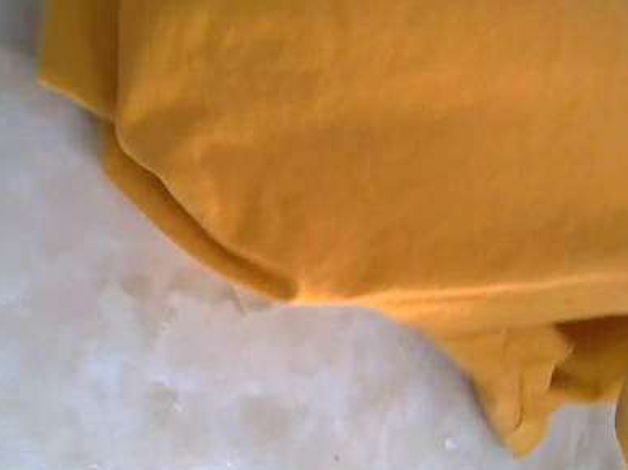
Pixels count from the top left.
How far ahead along the tool axis is the t-shirt at pixel <434, 136> from the TCP?
(a) 0.055 metres (b) 0.142 metres (c) 0.088 metres
(c) 0.088 metres
Move the jaws to point at the t-shirt at pixel <434, 136>: how far each way?
(a) left by 0.036 metres / up by 0.001 metres (b) right by 0.036 metres / up by 0.001 metres
(b) right by 0.036 metres / up by 0.001 metres
